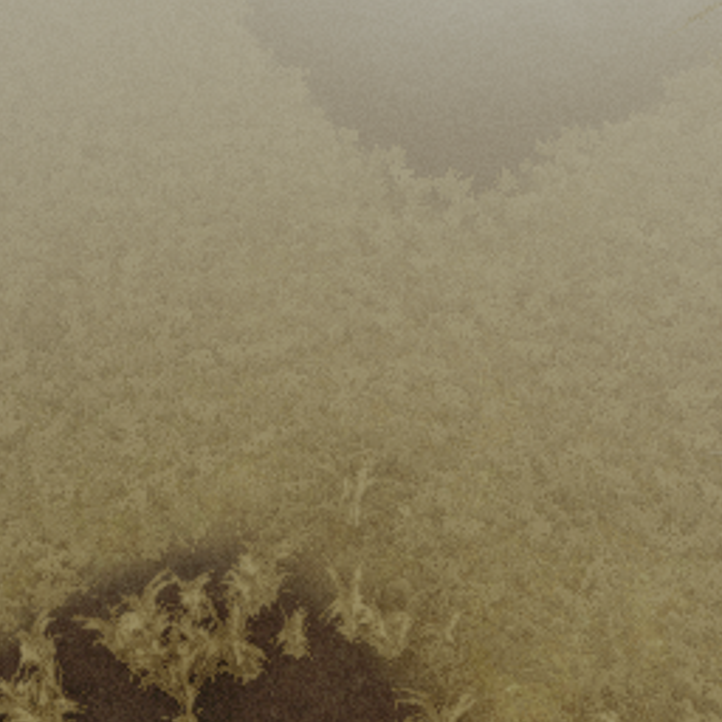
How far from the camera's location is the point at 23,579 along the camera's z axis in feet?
46.2

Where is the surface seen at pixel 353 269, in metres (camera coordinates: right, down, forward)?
(-0.24, -1.87, 17.93)

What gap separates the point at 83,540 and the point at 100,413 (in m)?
2.49

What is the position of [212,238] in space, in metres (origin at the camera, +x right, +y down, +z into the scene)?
(-3.10, -2.58, 18.32)

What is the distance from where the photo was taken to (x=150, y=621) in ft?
41.4

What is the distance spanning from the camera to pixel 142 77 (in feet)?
73.8

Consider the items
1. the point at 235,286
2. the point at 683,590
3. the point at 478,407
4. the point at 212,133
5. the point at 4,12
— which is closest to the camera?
the point at 683,590

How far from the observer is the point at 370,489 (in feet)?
45.5

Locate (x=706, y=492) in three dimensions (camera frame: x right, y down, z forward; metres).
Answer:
(4.70, 1.71, 14.62)

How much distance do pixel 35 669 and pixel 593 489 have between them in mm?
8660

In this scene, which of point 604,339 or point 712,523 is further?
point 604,339

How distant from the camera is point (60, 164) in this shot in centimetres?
2025

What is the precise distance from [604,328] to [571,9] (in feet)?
37.5

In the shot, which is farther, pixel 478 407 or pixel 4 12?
pixel 4 12

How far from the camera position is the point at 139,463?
15431 mm

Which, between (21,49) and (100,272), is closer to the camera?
(100,272)

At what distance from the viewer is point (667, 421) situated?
52.9 feet

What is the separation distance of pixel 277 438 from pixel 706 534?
6.28m

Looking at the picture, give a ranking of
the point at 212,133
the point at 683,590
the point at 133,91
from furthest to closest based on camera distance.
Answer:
1. the point at 133,91
2. the point at 212,133
3. the point at 683,590

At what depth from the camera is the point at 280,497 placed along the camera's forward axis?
14946 millimetres

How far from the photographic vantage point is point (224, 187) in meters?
19.4

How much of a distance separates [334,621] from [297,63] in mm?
14743

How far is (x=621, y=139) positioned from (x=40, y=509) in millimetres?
14003
